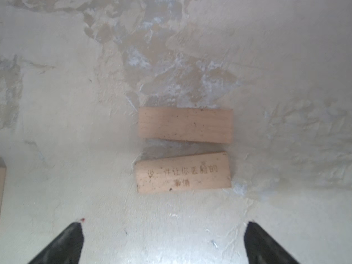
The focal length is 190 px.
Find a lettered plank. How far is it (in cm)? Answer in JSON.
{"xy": [183, 173], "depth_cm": 14.7}
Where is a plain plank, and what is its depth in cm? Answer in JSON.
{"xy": [185, 125], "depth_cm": 14.9}
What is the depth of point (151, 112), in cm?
15.7
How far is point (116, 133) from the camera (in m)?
0.181
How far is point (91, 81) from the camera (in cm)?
19.0
